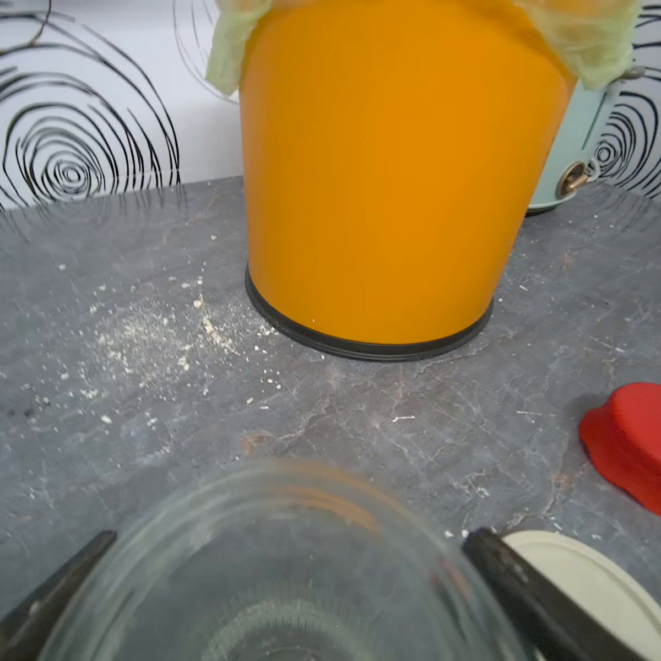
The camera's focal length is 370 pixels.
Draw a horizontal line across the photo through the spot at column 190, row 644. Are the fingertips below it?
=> No.
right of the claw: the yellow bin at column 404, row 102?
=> Yes.
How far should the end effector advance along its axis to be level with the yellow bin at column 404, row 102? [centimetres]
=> 14.8
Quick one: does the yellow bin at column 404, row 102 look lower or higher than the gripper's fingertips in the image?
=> Higher.
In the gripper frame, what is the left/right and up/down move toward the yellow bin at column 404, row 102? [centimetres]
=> right 5.5 / up 10.2
